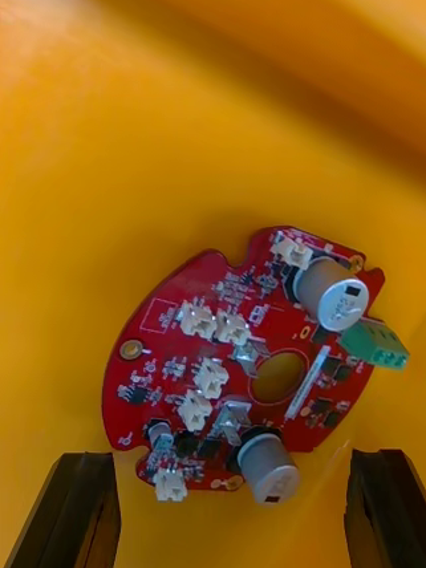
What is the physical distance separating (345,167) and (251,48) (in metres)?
0.045

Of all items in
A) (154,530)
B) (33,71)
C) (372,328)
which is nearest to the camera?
(33,71)

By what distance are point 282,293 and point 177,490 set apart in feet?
0.224

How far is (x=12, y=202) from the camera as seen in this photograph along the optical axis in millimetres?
134

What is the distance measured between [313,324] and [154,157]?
70 mm

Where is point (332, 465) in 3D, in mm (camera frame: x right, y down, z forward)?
(44, 66, 199)

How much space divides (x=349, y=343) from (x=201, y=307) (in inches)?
2.05

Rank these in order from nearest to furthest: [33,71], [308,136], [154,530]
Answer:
[33,71] → [308,136] → [154,530]

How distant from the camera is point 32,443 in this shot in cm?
16.6

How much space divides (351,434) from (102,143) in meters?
0.135

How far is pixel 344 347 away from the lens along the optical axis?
0.544 ft

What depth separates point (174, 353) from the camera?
0.486ft

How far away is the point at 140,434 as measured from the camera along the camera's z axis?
15.8 cm

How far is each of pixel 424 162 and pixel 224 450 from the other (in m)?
0.109

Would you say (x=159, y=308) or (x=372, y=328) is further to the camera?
(x=372, y=328)

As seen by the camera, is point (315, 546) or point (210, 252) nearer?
point (210, 252)

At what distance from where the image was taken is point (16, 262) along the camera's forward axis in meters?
0.141

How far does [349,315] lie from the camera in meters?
0.141

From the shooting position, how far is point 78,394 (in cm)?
16.2

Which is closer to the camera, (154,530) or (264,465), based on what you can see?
(264,465)

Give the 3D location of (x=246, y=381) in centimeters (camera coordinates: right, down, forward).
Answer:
(1.0, 2.9, 16.3)

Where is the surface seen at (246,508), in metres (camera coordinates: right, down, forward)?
(0.012, 0.080, 0.197)

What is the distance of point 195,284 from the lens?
5.50 inches
